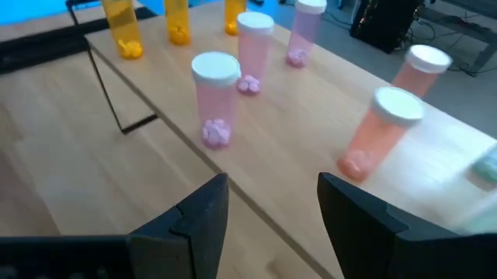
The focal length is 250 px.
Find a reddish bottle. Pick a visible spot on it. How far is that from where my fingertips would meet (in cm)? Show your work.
Where the fingertips would meet: at (278, 182), depth ≈ 10.9 cm
Reddish bottle: at (429, 61), depth ≈ 16.6 cm
Forward = object depth − fingertip depth = 16.6 − 10.9 = 5.7 cm
Right of the fingertips ≈ 10.6 cm
Down from the fingertips ≈ -7.1 cm
Distance = √(forward² + right² + down²) = √(5.7² + 10.6² + (-7.1)²) = 14.0 cm
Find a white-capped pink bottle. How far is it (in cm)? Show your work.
Pixel: (254, 22)
Opposite edges: (238, 53), (268, 53)
Apparent size = 268 − 238 = 30 px
Actual size ≈ 2.3 cm
Depth = focal length × actual size / apparent size = 250 × 2.3 / 30 = 19.2 cm
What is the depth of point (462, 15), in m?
2.369
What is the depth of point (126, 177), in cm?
31.8
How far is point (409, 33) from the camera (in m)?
2.463
